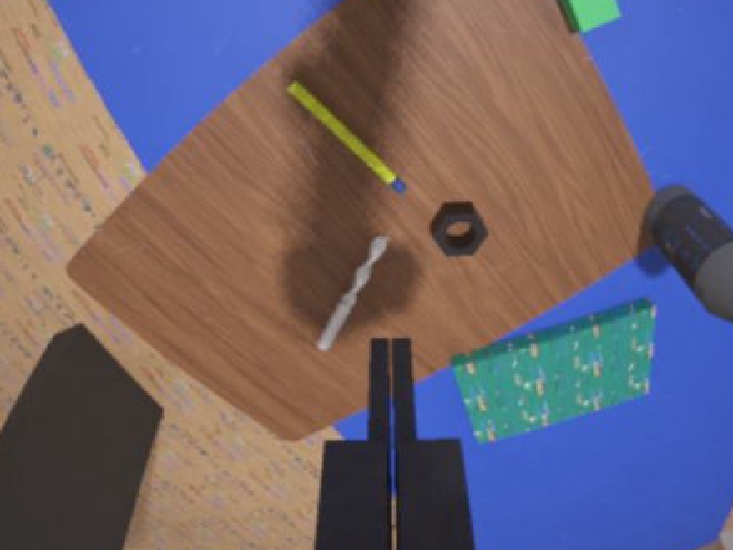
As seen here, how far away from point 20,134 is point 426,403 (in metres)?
1.336

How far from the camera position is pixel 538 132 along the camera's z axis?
0.291 metres

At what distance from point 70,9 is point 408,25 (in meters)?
0.209

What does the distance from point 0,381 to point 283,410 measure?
207.6cm

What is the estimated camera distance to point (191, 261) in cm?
34.9

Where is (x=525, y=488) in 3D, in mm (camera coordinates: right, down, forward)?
(193, 268, 559)

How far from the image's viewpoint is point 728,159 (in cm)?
29.8

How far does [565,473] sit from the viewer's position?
54.4 cm

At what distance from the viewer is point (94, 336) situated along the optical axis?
1574 millimetres

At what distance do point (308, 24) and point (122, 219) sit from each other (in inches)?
7.43

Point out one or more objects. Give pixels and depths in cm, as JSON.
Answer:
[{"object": "book", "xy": [558, 371], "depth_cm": 40.4}, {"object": "block", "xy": [588, 2], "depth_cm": 22.4}, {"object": "nut", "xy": [463, 239], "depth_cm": 33.0}, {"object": "pen", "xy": [343, 132], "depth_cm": 28.5}, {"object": "bottle", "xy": [713, 263], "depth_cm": 24.9}]

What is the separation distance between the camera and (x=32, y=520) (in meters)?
1.056

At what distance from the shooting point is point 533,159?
302 millimetres

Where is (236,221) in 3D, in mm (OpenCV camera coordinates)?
(-88, -35, 329)

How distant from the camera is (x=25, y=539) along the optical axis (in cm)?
100.7
